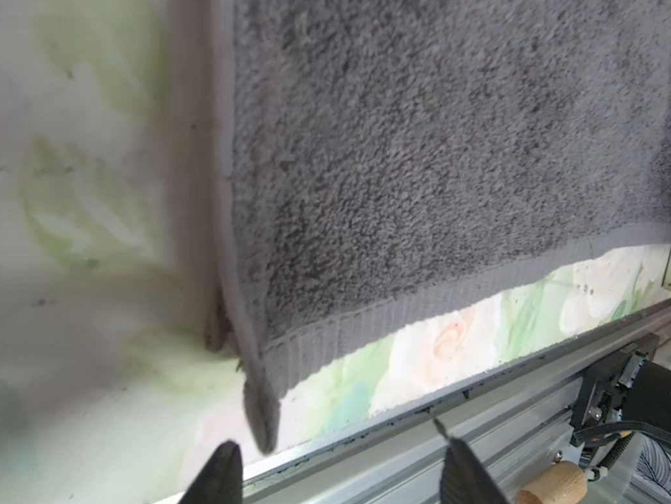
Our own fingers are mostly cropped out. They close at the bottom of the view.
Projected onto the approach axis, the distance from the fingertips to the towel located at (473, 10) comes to 7.0 cm.
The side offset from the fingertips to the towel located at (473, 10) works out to 3.8 cm right.
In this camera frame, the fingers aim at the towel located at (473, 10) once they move up.
